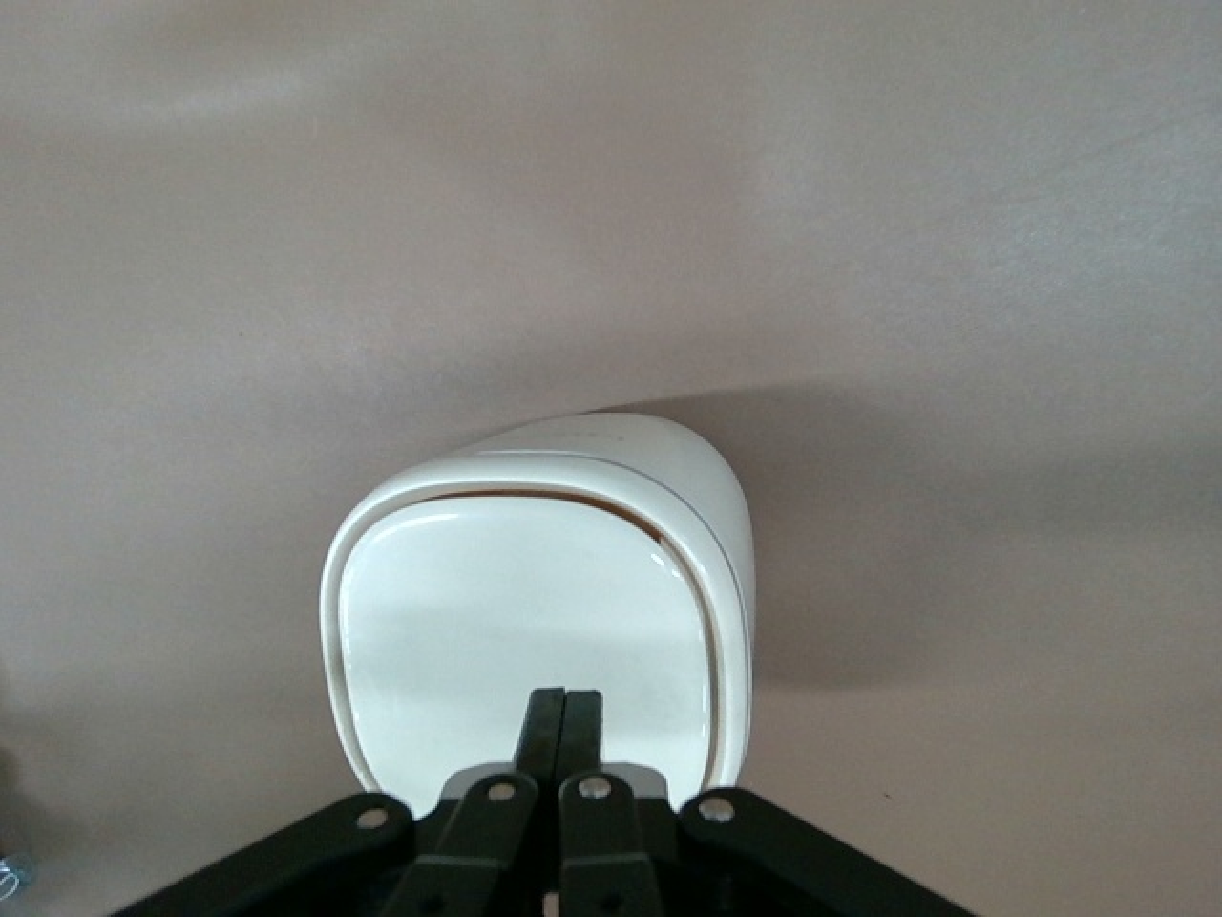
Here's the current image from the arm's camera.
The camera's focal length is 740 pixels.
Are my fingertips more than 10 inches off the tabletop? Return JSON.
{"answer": false}

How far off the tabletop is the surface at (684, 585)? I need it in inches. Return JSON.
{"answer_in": 5.6}

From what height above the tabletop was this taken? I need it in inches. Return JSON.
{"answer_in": 12.9}

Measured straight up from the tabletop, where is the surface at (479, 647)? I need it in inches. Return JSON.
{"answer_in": 5.7}

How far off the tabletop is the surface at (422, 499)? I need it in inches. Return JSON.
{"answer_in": 5.6}

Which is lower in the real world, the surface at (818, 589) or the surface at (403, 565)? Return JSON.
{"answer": "surface at (818, 589)"}

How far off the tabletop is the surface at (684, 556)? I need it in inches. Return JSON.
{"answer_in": 5.6}

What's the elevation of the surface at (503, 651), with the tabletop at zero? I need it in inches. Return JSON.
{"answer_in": 5.7}

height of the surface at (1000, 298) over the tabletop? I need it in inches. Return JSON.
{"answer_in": 0.0}

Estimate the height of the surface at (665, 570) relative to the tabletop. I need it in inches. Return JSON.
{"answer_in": 5.7}

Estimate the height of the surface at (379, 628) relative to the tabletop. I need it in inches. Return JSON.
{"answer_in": 5.7}

